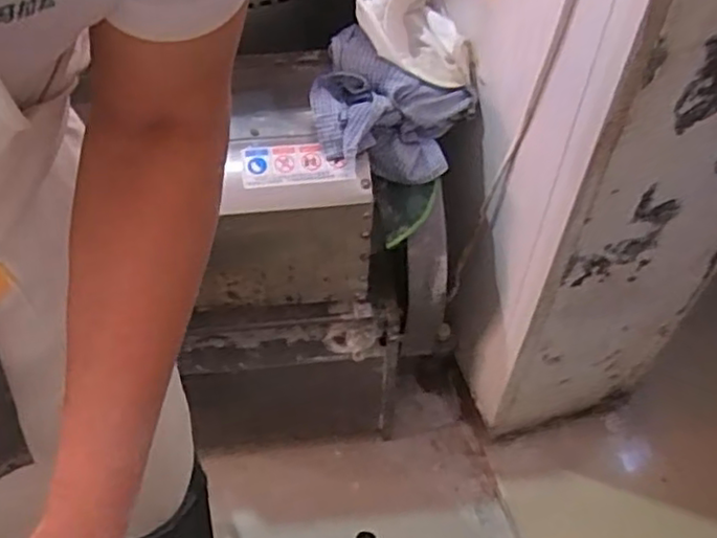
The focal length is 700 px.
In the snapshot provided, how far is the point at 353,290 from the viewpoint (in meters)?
1.10

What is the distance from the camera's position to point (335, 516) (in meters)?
1.33

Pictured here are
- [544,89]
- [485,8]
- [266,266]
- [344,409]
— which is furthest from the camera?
[344,409]

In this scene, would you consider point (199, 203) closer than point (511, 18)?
Yes

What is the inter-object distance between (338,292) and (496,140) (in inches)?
12.87

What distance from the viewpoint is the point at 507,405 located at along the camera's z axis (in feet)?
4.04

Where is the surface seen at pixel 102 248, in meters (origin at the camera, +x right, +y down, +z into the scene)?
(-0.151, -0.012, 0.406)

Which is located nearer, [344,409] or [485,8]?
[485,8]

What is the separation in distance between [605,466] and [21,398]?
1.12m

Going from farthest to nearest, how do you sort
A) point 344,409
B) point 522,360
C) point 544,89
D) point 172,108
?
point 344,409 → point 522,360 → point 544,89 → point 172,108

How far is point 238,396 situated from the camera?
1.23 meters

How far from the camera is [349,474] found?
1378 mm

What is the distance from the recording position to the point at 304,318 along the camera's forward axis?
123.7 cm

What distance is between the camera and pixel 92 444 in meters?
0.38

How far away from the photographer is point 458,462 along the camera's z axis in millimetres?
1389

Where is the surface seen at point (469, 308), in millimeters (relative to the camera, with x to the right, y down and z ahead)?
(188, 67, 1216)

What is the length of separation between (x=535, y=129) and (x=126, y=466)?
648 millimetres

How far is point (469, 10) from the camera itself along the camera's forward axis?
940 millimetres

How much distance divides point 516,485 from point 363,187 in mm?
691

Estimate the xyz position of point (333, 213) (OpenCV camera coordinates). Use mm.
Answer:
(-35, -76, 957)

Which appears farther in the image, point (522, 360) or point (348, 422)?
point (348, 422)

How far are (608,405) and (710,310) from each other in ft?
1.85

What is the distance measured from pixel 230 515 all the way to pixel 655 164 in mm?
961
